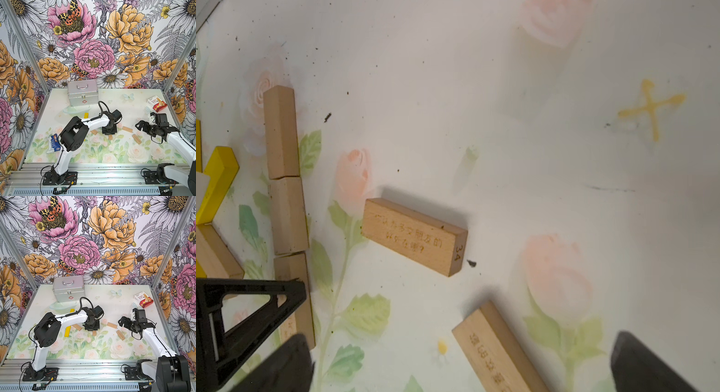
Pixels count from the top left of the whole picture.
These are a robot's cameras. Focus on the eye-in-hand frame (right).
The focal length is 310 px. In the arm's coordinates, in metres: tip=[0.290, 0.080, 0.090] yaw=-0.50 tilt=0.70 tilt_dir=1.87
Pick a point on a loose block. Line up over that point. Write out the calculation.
Loose block: at (508, 371)
Going straight down, the gripper lands at: (542, 270)
Offset right in the picture ≈ -0.013 m
Offset up in the picture ≈ -0.047 m
Picture right, in the arm's axes = (cos(yaw), sin(yaw)) = (cos(-0.50), sin(-0.50)) = (0.878, -0.479)
Picture up, in the arm's axes = (-sin(yaw), cos(yaw)) = (0.479, 0.878)
Move = offset right × picture right + offset up × picture up = -0.013 × (0.878, -0.479) + (-0.047) × (0.479, 0.878) = (-0.034, -0.035) m
Goal = tip + move = (0.290, 0.080) + (-0.034, -0.035) = (0.256, 0.045) m
Distance to move = √((-0.034)² + (-0.035)²) = 0.049 m
Lined up before moving (within 0.02 m)? 0.049 ≥ 0.02, so no
